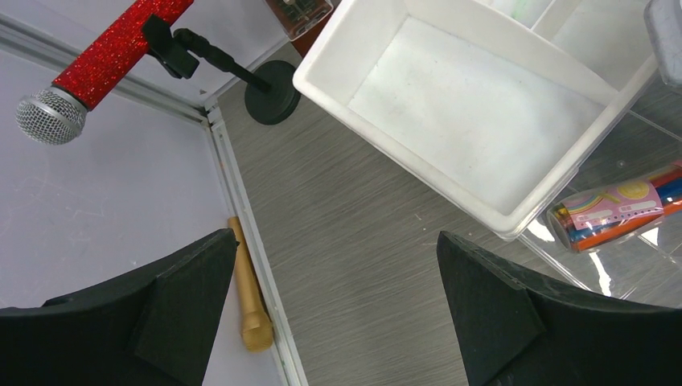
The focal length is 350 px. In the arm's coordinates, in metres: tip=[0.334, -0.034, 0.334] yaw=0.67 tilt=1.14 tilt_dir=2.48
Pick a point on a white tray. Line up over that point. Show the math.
White tray: at (486, 98)
Going straight down, the gripper lands at: (453, 256)
Gap right in the picture ≈ 0.062 m
Gap up in the picture ≈ 0.100 m
Picture right, in the arm's axes = (cos(yaw), sin(yaw)) = (cos(0.67), sin(0.67)) = (0.784, 0.621)
Picture up, in the arm's axes = (-sin(yaw), cos(yaw)) = (-0.621, 0.784)
Move = gap right * picture right + gap up * picture up = 0.062 * (0.784, 0.621) + 0.100 * (-0.621, 0.784) = (-0.013, 0.117) m
Target = tip + move = (0.334, -0.034) + (-0.013, 0.117) = (0.321, 0.083) m
Distance to move = sqrt((-0.013)^2 + 0.117^2) = 0.118 m
Already lined up (within 0.02 m)? 0.118 >= 0.02, so no
